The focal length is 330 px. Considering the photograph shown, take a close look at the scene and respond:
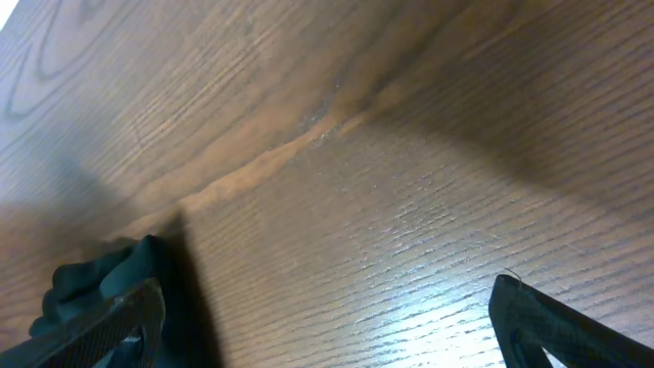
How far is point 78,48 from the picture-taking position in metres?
0.329

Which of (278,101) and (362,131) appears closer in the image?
(362,131)

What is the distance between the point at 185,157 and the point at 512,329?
0.797 feet

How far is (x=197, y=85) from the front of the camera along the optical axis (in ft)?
0.824

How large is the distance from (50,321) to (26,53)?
0.303m

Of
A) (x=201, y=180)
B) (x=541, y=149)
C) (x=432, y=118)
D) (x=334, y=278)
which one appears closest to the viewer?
(x=541, y=149)

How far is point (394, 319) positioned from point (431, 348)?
23mm

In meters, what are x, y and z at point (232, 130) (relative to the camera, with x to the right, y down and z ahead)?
(-0.065, -0.037, 0.236)

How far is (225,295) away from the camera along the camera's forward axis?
24.3cm

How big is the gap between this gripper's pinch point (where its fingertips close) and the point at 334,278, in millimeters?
109

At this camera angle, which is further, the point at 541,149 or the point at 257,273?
the point at 257,273

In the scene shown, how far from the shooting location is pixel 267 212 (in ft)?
0.733

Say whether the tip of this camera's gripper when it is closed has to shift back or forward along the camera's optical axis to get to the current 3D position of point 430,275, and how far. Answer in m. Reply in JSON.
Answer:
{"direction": "forward", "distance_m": 0.079}

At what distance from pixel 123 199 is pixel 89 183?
0.058m

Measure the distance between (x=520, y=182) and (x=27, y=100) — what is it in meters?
0.503

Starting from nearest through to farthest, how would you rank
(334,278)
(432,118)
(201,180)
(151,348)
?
1. (151,348)
2. (432,118)
3. (334,278)
4. (201,180)

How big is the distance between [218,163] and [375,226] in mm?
127

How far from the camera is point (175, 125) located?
0.866 feet

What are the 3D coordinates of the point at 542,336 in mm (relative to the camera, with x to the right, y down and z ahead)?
(47, 34, 71)

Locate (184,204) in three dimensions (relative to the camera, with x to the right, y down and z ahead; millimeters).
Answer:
(-110, 18, 261)

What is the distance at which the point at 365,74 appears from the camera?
188 mm

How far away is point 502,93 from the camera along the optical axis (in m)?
0.156

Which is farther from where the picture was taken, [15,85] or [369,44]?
[15,85]

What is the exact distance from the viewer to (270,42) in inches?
8.61

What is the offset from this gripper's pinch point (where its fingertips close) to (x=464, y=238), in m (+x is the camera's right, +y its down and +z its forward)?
(0.071, -0.007, 0.071)

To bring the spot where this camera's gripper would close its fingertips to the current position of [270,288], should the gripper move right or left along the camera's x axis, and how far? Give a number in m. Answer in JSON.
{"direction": "left", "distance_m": 0.036}

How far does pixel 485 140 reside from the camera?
0.526ft
